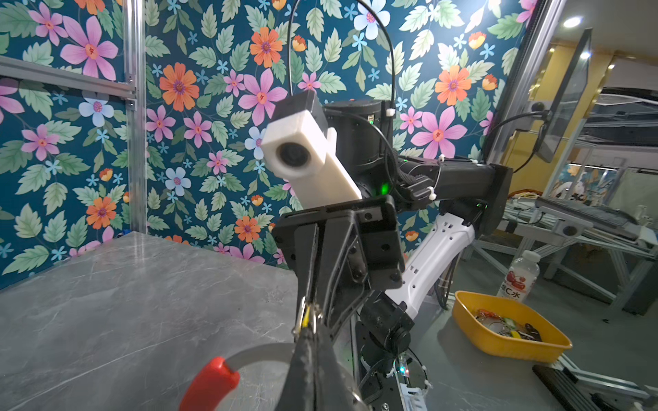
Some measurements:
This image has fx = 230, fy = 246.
### farther from camera: the surface at <186, 226> or the surface at <409, 40>?
the surface at <186, 226>

### How far is the surface at <519, 122> from me, looking through this camera?
~22.4 inches

### in the picture how much farther away the surface at <155, 225> is than the surface at <99, 191>
~6.1 inches

